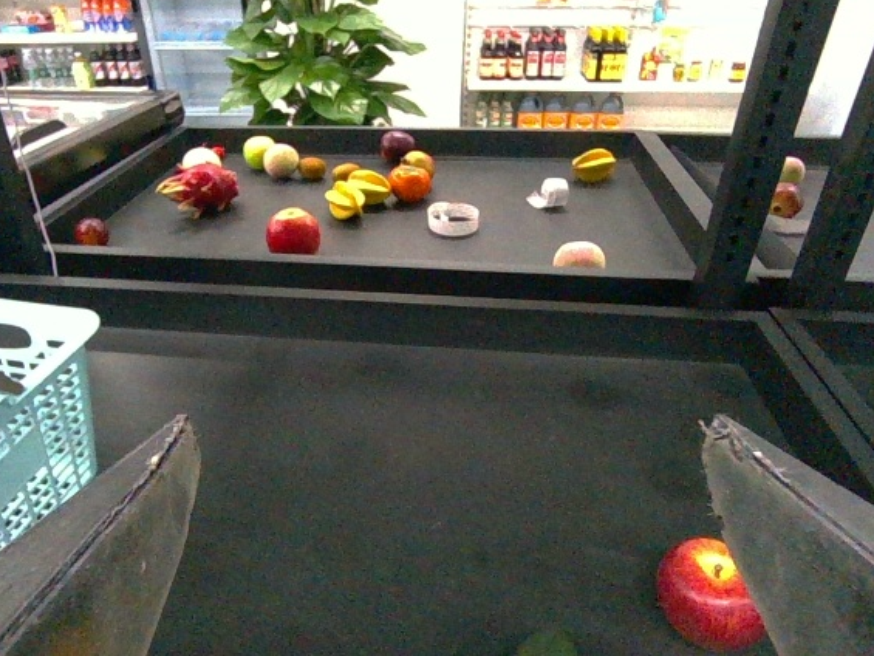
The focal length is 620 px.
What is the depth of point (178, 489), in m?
0.090
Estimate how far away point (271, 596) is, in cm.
53.4
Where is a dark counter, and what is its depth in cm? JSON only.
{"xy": [418, 455], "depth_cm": 67.1}
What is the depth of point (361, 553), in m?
0.569
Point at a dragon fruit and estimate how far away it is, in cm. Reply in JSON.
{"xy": [203, 191], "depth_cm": 119.7}
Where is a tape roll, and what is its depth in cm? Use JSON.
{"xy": [452, 217], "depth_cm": 116.6}
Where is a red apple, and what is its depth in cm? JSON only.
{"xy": [707, 591], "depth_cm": 46.6}
